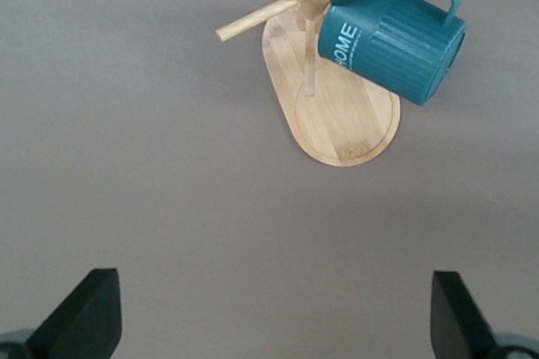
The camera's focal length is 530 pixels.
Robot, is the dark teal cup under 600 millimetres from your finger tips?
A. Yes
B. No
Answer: A.
